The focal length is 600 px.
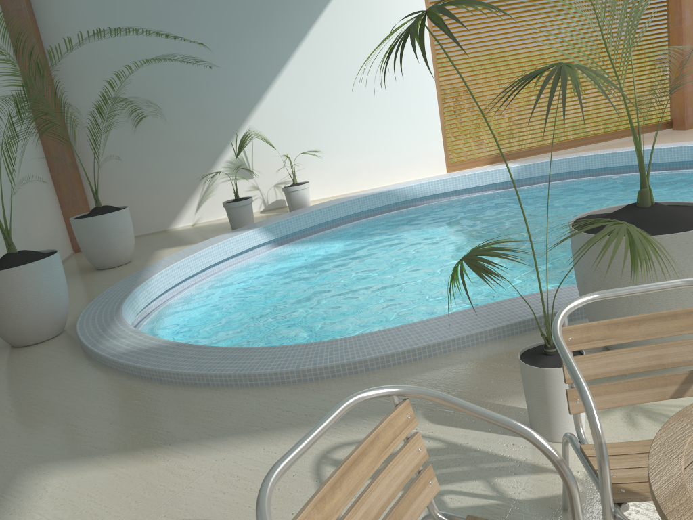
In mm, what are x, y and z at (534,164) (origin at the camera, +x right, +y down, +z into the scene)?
(2734, -1384, 8736)

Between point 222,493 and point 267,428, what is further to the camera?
point 267,428

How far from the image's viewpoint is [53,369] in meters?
4.07

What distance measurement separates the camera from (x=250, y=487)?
239 centimetres

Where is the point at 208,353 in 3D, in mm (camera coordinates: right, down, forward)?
(-839, 569, 3640)

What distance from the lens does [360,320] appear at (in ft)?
15.4

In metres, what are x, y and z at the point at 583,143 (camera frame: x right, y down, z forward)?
(3.97, -1.96, 10.05)

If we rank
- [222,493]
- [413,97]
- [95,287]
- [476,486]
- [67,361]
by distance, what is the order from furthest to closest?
[413,97], [95,287], [67,361], [222,493], [476,486]

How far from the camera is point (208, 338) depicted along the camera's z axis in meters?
4.91

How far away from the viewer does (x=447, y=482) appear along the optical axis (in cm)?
221

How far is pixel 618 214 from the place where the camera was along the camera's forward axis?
276cm

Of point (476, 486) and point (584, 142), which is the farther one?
point (584, 142)

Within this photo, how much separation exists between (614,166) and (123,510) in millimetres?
8115

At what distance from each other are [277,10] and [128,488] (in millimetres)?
7552

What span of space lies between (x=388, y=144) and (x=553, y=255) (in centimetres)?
440

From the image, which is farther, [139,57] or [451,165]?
[451,165]

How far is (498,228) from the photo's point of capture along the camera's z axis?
675 cm

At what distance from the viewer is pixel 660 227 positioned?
102 inches

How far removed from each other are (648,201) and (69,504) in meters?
2.84

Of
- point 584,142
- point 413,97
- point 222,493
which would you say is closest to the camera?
point 222,493

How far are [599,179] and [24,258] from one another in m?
7.26

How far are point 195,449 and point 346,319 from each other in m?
2.19

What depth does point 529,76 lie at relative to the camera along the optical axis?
188cm
